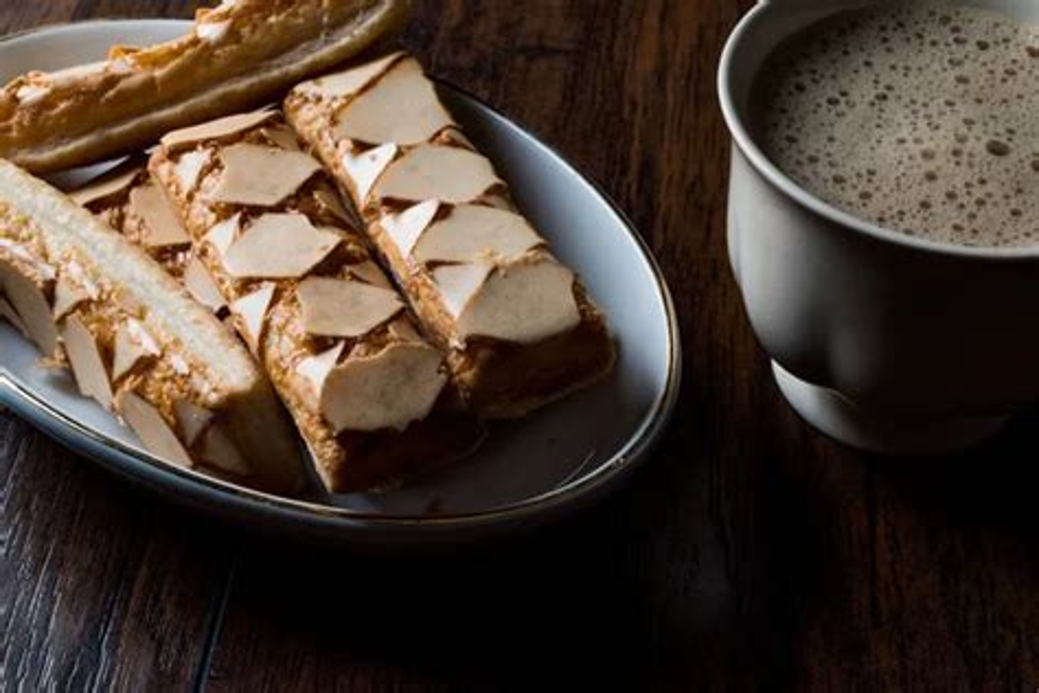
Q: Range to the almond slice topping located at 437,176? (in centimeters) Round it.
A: 51 cm
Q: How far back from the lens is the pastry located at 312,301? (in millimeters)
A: 484 mm
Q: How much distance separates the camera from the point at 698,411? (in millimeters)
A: 517 mm
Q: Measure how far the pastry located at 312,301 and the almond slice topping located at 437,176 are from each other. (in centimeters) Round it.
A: 5 cm
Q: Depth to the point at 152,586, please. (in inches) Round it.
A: 19 in
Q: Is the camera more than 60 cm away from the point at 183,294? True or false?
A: false
